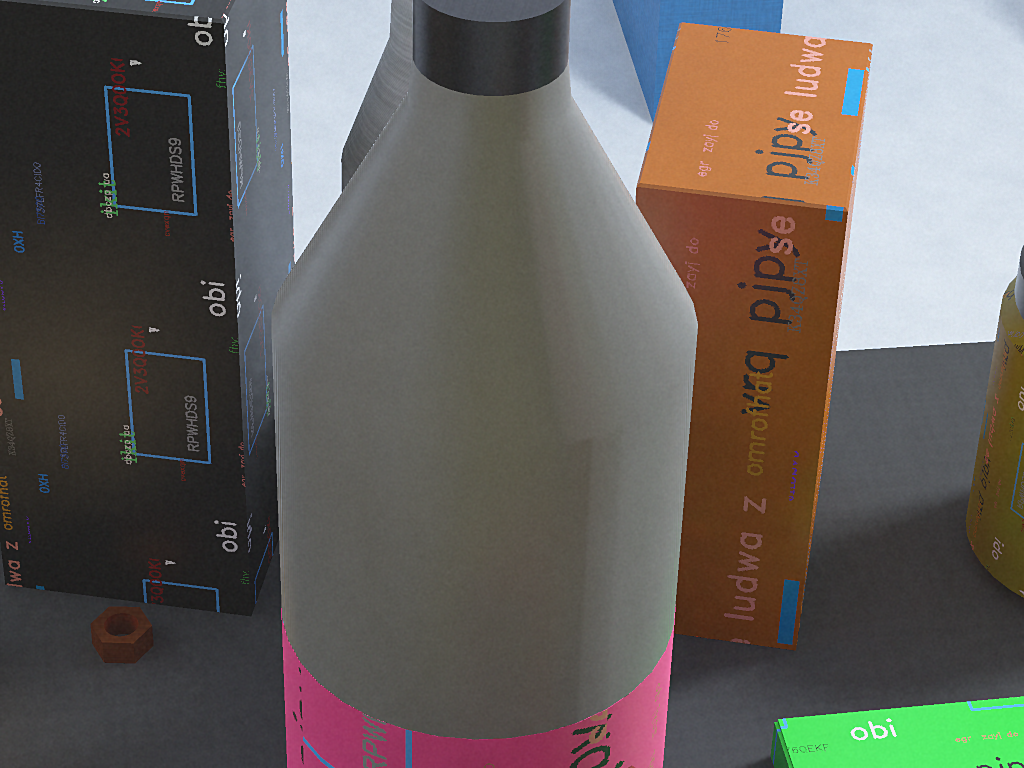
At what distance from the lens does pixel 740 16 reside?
2549 millimetres

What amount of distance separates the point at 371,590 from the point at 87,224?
0.230 m

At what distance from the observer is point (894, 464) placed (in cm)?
89.5

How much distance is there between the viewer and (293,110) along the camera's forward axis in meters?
2.617

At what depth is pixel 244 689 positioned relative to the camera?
0.804 metres

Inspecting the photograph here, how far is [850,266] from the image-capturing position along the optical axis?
243.0 cm

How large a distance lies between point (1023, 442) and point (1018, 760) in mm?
98

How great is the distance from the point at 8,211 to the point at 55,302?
31mm

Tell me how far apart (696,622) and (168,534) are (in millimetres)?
161

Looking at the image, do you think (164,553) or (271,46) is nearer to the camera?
(271,46)

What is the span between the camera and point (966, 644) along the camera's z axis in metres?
0.827

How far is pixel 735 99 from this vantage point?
0.768 metres

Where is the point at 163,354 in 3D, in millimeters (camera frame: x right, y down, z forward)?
(-99, -8, 772)

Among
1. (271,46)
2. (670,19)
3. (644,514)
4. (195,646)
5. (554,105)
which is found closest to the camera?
(554,105)

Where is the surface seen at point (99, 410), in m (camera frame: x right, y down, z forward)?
(-0.120, 0.008, 0.788)

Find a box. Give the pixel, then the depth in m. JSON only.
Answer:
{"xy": [758, 301], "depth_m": 0.747}

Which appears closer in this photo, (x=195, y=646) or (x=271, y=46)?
(x=271, y=46)

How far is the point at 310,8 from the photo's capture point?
2.775m
